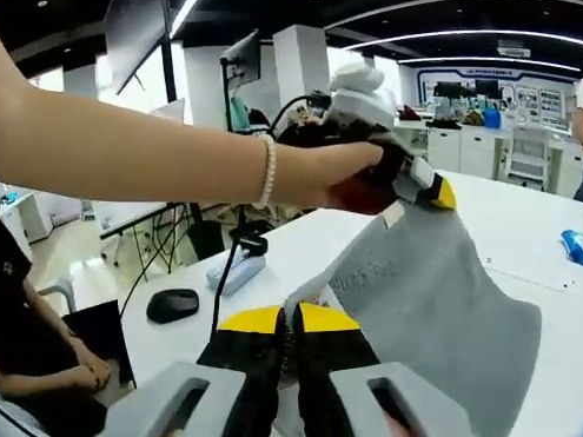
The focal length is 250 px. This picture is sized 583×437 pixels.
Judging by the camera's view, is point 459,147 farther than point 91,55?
No

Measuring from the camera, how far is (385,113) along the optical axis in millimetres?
212

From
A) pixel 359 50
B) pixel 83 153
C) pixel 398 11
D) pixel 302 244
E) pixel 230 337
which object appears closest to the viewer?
pixel 230 337

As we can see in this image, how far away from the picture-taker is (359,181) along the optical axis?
0.25 m

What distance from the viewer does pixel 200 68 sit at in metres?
3.96

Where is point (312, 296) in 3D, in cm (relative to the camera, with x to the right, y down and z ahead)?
(1.2, 4.2, 13.0)

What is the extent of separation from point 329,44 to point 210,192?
241.45 inches

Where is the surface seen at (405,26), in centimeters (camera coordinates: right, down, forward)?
(250.4, -395.3, 368.0)

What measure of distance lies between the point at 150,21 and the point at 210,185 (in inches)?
20.13

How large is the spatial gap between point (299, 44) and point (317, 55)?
45.7 centimetres

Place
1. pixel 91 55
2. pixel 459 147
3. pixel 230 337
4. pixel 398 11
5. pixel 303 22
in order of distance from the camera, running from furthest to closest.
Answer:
pixel 303 22 > pixel 398 11 > pixel 91 55 > pixel 459 147 > pixel 230 337

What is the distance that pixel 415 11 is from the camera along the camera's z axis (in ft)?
9.50

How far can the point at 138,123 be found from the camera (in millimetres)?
137

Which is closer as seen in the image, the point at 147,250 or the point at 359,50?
the point at 147,250

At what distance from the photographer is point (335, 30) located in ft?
13.71

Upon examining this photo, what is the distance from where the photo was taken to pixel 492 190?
26.43 inches

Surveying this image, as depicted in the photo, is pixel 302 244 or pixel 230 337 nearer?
pixel 230 337

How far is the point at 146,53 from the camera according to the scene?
1.365 ft

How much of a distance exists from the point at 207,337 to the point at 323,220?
0.42 m

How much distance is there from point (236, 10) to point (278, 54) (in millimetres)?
1415

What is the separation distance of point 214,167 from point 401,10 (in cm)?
505.4

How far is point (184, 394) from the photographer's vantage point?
0.05 meters

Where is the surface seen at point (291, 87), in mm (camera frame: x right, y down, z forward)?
(19, -2510, 4338)
